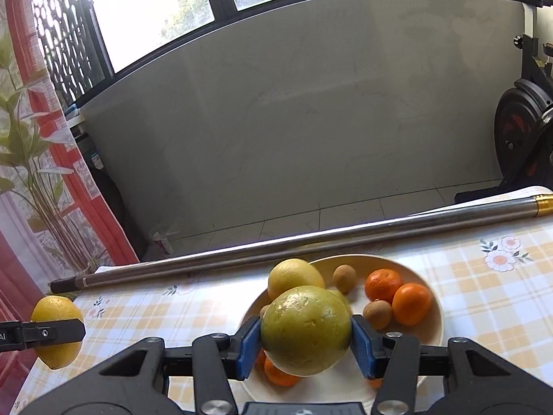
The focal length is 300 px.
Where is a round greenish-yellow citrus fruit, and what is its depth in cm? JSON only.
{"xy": [307, 322], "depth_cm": 11.9}
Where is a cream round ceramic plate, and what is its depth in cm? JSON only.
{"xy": [342, 382], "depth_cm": 23.8}
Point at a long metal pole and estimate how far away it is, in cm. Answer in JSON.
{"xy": [459, 217], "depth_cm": 34.9}
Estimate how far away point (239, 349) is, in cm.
9.9
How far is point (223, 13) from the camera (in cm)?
105.4
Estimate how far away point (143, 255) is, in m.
1.587
